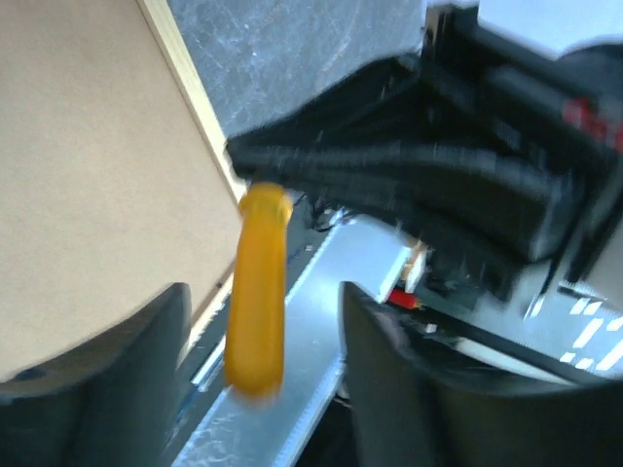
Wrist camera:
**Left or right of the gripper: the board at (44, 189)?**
left

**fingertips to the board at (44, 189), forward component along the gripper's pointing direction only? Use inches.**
around 3.7 inches

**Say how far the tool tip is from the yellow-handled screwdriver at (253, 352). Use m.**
around 0.046 metres

